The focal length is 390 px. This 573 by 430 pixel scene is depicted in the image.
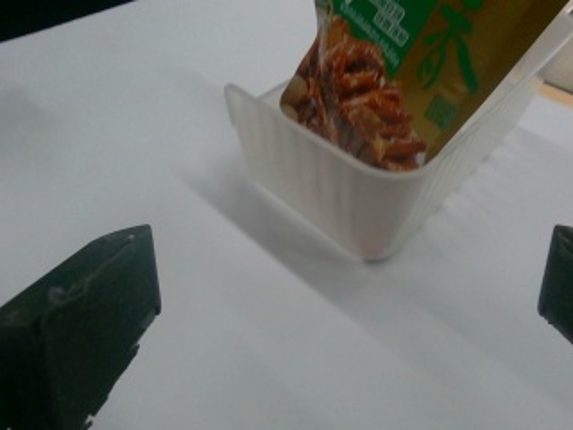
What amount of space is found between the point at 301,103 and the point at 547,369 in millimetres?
237

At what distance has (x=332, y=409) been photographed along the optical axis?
0.645ft

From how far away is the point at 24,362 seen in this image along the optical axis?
0.06 m

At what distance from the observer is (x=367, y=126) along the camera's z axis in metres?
0.22

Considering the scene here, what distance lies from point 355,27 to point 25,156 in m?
0.27

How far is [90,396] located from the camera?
0.219 feet

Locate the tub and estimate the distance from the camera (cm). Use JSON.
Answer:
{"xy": [357, 192], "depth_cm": 19.0}

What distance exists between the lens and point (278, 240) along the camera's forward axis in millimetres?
261

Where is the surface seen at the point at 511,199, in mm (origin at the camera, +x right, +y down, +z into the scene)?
(167, -11, 276)

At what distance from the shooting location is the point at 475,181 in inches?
11.38

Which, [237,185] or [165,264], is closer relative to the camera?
[165,264]

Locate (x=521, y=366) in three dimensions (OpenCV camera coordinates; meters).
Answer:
(0.130, 0.084, 0.204)

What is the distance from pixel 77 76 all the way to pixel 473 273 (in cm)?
39.9

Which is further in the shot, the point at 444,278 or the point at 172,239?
the point at 172,239

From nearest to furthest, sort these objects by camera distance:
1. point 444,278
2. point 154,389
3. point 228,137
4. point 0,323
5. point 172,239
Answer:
point 0,323 → point 154,389 → point 444,278 → point 172,239 → point 228,137

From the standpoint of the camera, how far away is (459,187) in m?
0.28

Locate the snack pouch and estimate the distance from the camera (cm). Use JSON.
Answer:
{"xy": [401, 72], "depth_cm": 19.7}

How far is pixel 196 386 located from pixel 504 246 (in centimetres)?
21.1

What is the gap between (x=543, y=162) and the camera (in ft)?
0.98
